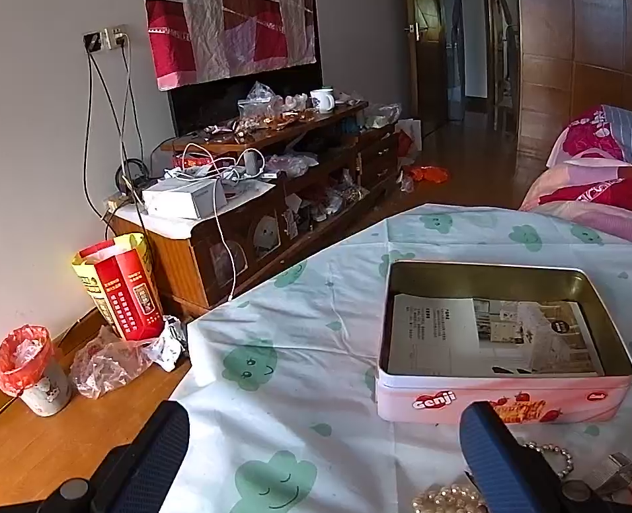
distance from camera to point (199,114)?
1.45 meters
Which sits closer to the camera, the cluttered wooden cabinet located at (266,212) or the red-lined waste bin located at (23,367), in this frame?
The red-lined waste bin
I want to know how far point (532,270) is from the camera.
0.36 meters
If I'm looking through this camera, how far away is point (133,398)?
1.09 meters
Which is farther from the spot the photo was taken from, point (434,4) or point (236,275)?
Point (434,4)
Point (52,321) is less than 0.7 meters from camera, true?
No
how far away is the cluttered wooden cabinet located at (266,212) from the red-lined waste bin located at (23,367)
0.96 meters
